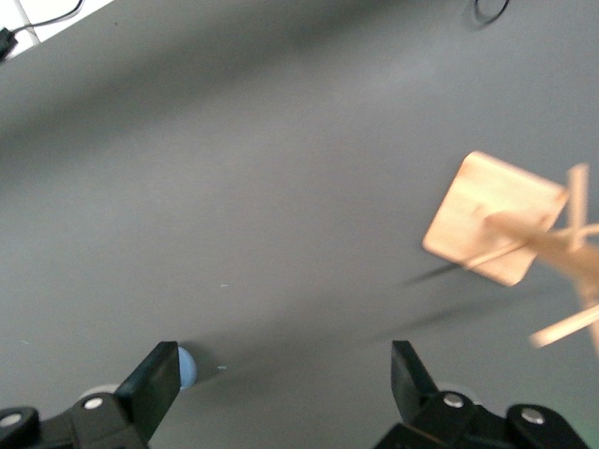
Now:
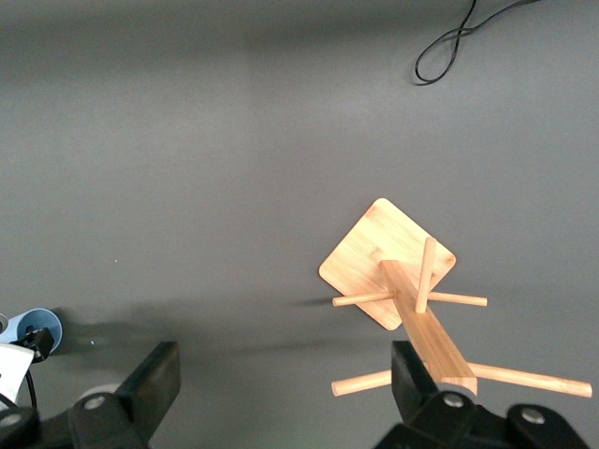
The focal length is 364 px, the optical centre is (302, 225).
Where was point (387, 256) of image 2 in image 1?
[491, 210]
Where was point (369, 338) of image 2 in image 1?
[492, 297]
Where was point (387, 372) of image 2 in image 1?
[583, 314]
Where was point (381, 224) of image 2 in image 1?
[478, 179]
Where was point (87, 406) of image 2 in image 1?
on the gripper
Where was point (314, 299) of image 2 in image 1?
[424, 273]
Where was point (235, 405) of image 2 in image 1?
[372, 396]
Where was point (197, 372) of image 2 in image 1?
[327, 372]
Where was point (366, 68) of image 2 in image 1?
[420, 28]
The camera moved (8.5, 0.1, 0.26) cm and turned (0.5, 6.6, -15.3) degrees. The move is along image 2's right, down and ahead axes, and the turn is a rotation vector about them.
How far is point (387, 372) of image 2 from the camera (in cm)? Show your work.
In image 1: (583, 314)
Lens distortion: small
Corrected for the turn = (583, 314) rotated by (-0.5, -6.6, 15.3) degrees = (492, 372)
Parallax in x = 492 - 387 = 105 px
Pixels from centre = 492 - 302 = 190 px
Depth = (focal length × move right - pixels from centre × move ahead) / parallax = (364 × 8.5 - 190 × 0.26) / 105 = (3094 - 49.4) / 105 = 3044.6 / 105 = 29.0 cm
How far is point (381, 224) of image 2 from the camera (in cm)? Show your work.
In image 1: (478, 179)
Lens distortion: small
Corrected for the turn = (478, 179) rotated by (-0.5, -6.6, 15.3) degrees = (434, 225)
Parallax in x = 434 - 381 = 53 px
Pixels from centre = 434 - 302 = 132 px
Depth = (focal length × move right - pixels from centre × move ahead) / parallax = (364 × 8.5 - 132 × 0.26) / 53 = (3094 - 34.32) / 53 = 3059.68 / 53 = 57.7 cm
